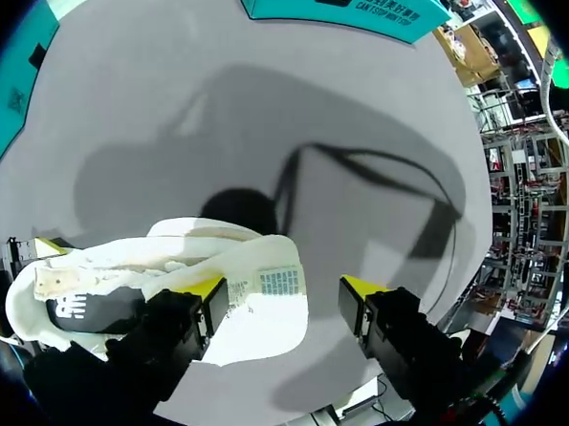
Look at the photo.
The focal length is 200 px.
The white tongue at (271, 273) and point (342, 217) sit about 125 mm from each other.
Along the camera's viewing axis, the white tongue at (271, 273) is 115 mm out.
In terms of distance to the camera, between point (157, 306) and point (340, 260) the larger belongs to point (340, 260).
